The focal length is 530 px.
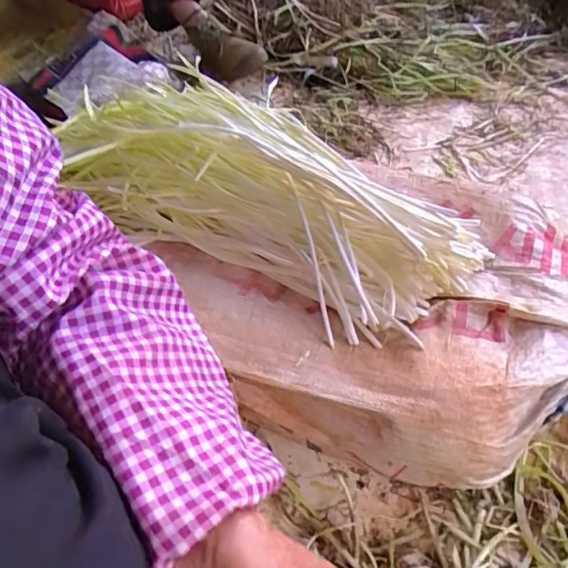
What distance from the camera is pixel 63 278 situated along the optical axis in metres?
0.299

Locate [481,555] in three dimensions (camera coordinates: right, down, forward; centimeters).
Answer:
(18.0, 24.8, 48.5)

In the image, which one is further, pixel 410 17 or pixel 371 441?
pixel 410 17

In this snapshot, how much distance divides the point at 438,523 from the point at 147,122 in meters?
0.524

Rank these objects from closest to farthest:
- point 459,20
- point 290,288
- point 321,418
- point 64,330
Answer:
point 64,330 < point 321,418 < point 290,288 < point 459,20

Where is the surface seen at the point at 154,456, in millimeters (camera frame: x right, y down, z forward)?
(-63, 84, 257)

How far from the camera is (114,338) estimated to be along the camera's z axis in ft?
0.976

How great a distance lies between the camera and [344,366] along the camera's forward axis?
1.600 ft

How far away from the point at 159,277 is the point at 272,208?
0.255 m

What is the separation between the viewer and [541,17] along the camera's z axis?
1.211m

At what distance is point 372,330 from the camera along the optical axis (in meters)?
0.515

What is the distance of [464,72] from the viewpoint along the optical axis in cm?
106.3

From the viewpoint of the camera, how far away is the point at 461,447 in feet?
1.479

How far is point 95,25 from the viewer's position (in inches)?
46.25

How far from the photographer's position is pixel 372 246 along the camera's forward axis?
52.8cm

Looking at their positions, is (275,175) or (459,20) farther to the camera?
(459,20)

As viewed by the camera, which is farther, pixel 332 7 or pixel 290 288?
pixel 332 7

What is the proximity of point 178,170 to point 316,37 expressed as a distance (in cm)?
66.1

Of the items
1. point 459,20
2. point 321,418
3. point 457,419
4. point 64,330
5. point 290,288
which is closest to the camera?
point 64,330

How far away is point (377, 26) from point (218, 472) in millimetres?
1028

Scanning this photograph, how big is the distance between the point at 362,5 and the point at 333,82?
7.83 inches

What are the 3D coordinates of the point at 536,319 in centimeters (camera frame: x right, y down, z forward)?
(23.8, 3.4, 50.0)

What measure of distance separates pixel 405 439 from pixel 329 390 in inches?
3.04
